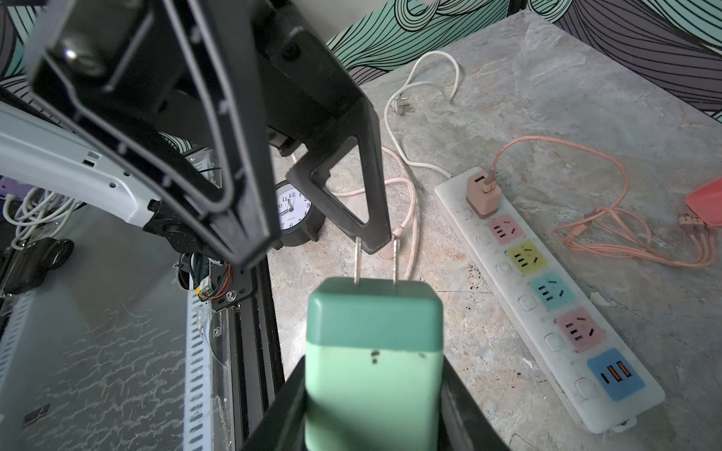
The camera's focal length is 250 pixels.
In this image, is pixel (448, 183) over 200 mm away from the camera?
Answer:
Yes
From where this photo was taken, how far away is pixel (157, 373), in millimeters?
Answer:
Approximately 370 mm
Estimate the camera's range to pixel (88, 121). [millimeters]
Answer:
Approximately 69 mm
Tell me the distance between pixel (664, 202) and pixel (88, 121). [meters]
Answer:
Approximately 0.537 m
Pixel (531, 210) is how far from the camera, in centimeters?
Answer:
Approximately 36.9 cm
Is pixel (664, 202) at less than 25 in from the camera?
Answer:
Yes
